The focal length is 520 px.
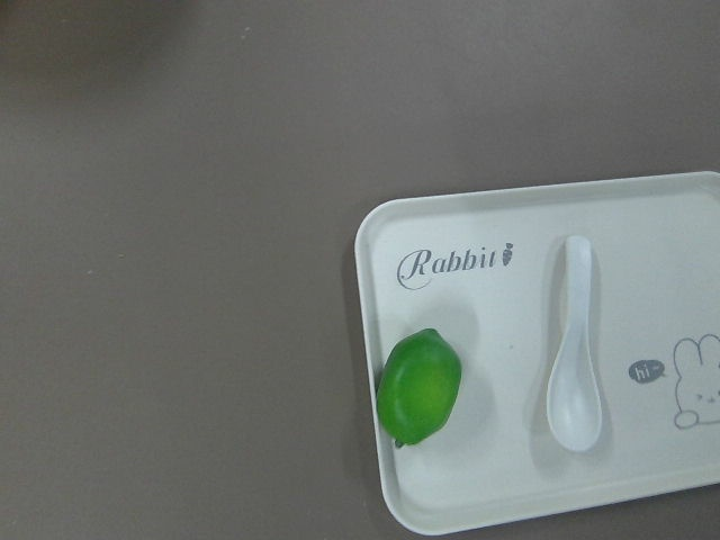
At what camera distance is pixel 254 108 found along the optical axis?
14.73 inches

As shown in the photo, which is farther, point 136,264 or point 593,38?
point 593,38

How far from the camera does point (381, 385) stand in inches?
12.85

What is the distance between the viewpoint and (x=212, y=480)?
1.100ft

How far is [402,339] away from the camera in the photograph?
362 mm

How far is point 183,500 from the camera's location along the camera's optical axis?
332mm

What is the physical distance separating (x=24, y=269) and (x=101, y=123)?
111 millimetres

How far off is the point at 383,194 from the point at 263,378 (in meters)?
0.153

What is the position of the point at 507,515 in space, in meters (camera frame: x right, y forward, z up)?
(0.098, 0.347, -0.161)

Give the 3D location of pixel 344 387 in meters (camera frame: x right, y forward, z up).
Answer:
(-0.011, 0.354, -0.077)

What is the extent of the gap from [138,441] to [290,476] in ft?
0.326

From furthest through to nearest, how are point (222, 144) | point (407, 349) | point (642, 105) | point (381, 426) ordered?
point (642, 105) > point (222, 144) > point (381, 426) > point (407, 349)

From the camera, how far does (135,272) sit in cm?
34.8

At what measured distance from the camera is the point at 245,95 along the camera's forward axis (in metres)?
0.375

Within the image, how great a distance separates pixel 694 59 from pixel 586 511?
1.196ft

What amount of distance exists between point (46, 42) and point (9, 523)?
12.54 inches

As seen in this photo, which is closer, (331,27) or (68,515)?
(68,515)

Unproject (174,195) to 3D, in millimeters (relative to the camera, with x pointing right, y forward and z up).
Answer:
(-127, 359, 53)

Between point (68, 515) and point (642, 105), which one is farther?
point (642, 105)

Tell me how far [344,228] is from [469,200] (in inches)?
3.62

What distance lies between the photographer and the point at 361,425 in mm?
351

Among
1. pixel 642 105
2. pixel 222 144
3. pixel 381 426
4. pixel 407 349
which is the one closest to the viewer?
pixel 407 349

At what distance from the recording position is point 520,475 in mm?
357
